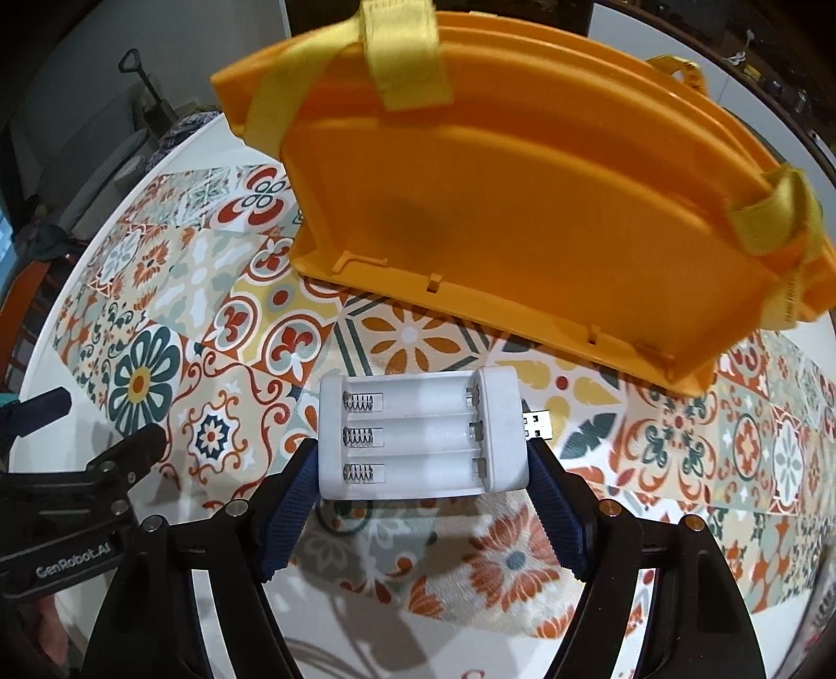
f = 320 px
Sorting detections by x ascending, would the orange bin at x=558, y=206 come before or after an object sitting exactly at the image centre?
After.
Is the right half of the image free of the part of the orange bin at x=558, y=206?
No.
